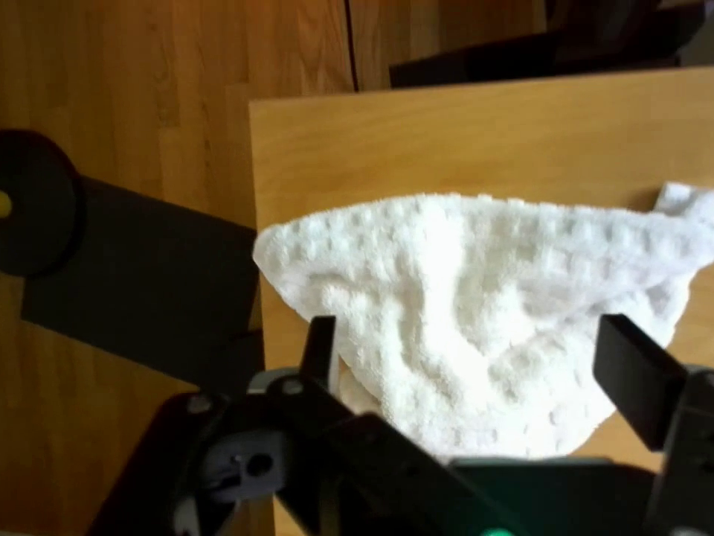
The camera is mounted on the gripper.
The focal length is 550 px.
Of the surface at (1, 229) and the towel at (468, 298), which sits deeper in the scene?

The surface at (1, 229).

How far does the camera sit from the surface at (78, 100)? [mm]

Approximately 1285 millimeters.

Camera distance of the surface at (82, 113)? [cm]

Approximately 128.6 centimeters.

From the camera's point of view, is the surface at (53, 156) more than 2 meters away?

No.

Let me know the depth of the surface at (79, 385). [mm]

Approximately 1402 millimeters.

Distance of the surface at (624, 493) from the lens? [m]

Approximately 0.087 meters.

